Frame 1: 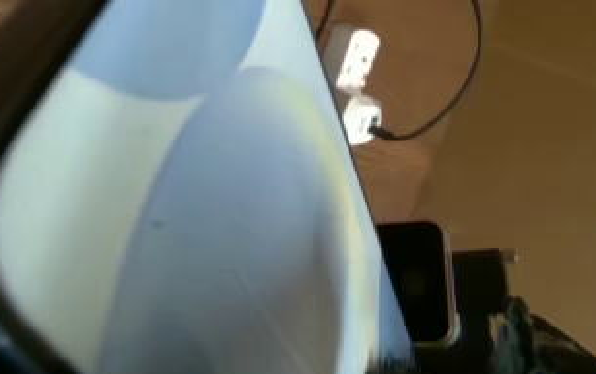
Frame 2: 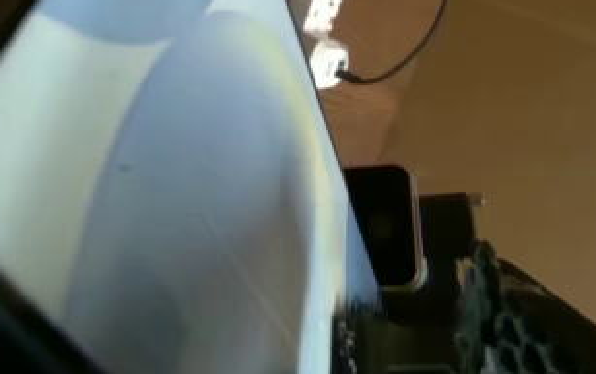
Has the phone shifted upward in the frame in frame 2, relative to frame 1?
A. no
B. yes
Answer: B.
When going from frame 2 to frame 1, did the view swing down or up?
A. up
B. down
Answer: A.
